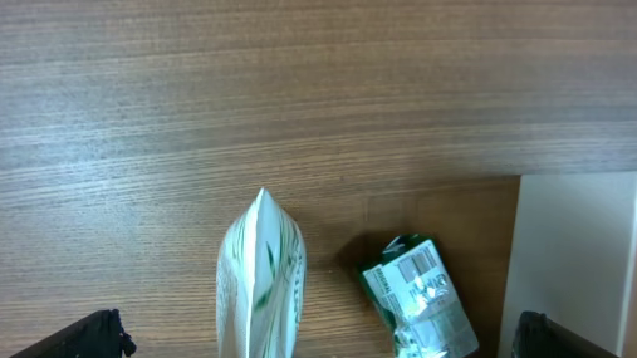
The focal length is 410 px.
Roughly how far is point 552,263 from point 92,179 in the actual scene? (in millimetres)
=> 314 millimetres
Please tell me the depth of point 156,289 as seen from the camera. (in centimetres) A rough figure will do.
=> 28 centimetres
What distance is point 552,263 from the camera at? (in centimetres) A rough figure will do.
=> 26 centimetres
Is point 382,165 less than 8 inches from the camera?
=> no
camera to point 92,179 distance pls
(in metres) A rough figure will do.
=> 0.28 metres
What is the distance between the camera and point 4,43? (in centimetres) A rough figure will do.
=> 28 centimetres
